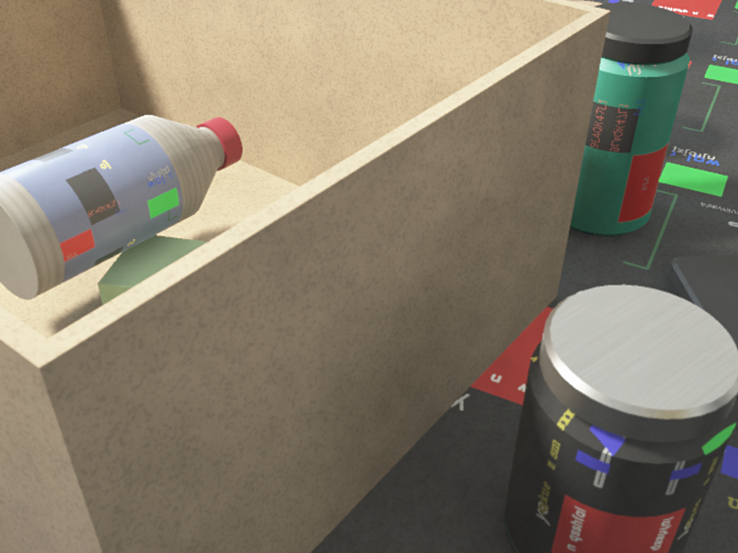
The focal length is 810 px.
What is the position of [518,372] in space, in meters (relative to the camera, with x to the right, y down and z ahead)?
(0.079, 0.051, 0.424)

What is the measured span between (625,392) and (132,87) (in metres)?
0.499

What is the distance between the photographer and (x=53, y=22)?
0.585m

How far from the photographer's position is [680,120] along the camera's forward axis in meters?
0.656

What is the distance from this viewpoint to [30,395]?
19.9 centimetres

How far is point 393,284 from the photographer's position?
306 millimetres

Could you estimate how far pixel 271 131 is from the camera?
1.822 feet

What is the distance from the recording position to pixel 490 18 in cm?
40.5

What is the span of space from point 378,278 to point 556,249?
178 mm

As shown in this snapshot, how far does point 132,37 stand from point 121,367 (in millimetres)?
461

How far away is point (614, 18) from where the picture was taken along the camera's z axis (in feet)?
1.532

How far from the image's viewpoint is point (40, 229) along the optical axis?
385 millimetres

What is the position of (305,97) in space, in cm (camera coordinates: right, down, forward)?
(-4.0, -11.5, 51.8)

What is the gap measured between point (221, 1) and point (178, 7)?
0.046 meters

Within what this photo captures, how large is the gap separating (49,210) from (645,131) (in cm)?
33.0

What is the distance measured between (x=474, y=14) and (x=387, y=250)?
177mm

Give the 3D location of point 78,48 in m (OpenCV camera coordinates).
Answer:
(-0.218, -0.171, 0.609)

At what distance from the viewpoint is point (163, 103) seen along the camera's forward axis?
0.621 meters
